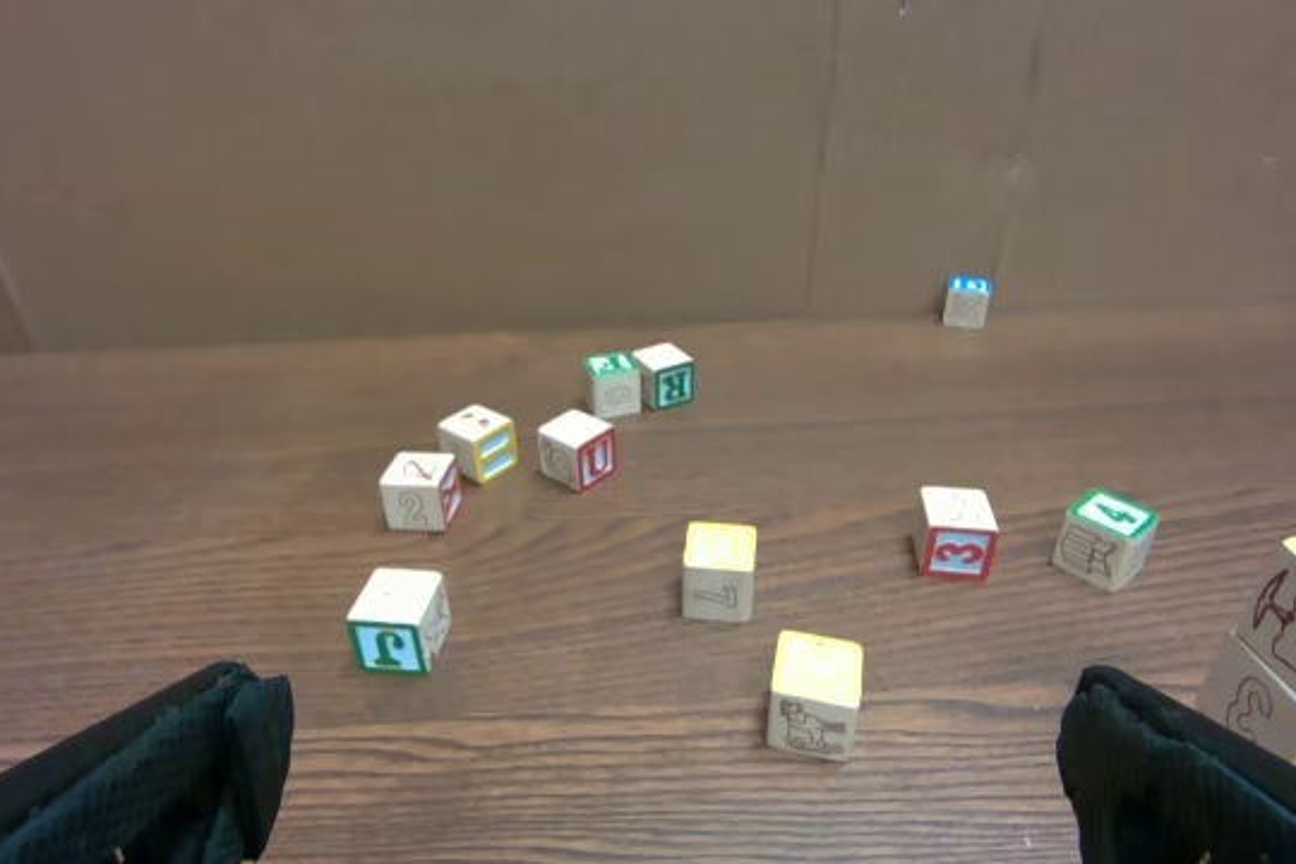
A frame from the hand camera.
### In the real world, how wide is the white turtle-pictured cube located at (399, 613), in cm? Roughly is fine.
4 centimetres or so.

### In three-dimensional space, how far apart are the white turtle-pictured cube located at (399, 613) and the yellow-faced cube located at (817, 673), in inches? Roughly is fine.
Close to 6 inches.

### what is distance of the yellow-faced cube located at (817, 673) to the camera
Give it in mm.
274 millimetres or so.

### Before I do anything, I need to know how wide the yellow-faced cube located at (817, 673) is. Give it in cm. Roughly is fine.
Maybe 3 centimetres.

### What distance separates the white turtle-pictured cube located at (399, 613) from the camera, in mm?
The white turtle-pictured cube located at (399, 613) sits about 304 millimetres away.

